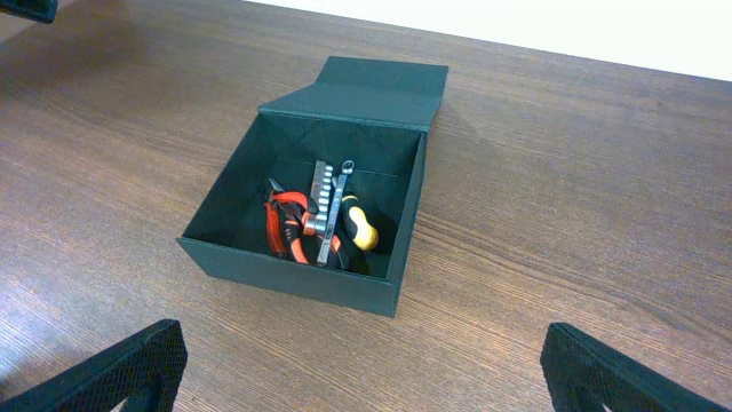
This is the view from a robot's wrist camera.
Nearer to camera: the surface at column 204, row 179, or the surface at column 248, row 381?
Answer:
The surface at column 248, row 381.
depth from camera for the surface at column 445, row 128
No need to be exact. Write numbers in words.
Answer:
Fifty-one centimetres.
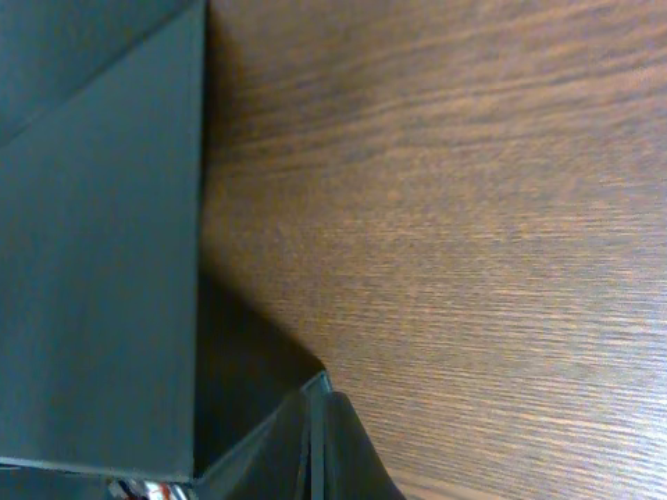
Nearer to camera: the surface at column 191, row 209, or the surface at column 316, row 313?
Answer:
The surface at column 191, row 209.
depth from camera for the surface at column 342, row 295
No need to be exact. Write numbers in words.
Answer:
Nineteen centimetres.
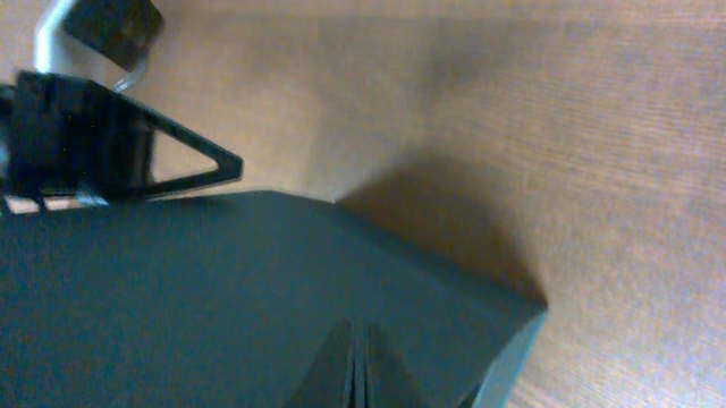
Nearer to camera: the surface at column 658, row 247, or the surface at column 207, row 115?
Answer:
The surface at column 658, row 247.
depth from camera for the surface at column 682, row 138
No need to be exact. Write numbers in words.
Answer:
Twenty-one centimetres.
